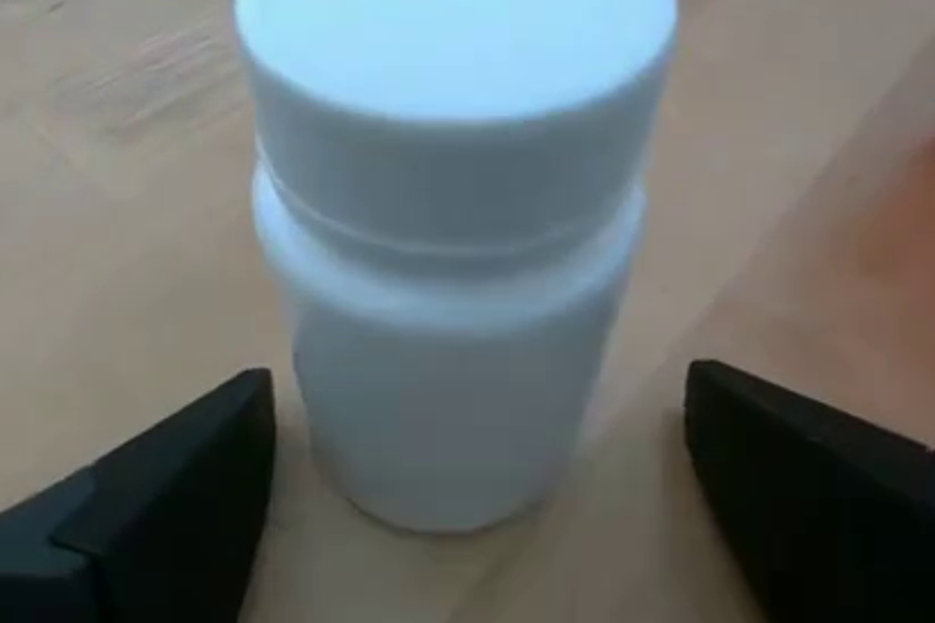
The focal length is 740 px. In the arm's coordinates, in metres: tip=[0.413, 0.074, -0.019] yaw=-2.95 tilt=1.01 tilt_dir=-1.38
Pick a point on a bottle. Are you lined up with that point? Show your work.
Bottle: pixel (453, 185)
Where the gripper would land if it went straight down: (475, 388)
Gap right in the image ~ -0.005 m
Gap up in the image ~ -0.014 m, ignoring height (the point only appears above the landing spot because of the viewpoint)
Image right, in the arm's axes = (cos(yaw), sin(yaw)) = (cos(-2.95), sin(-2.95)) = (-0.982, -0.190)
Image up, in the arm's axes = (-sin(yaw), cos(yaw)) = (0.190, -0.982)
Move = gap right * image right + gap up * image up = -0.005 * (-0.982, -0.190) + (-0.014) * (0.190, -0.982) = (0.002, 0.015) m
Goal = tip + move = (0.413, 0.074) + (0.002, 0.015) = (0.415, 0.089) m
Length of the move = sqrt(0.002**2 + 0.015**2) = 0.015 m
Lined up (within 0.02 m)? 0.015 < 0.02, so yes
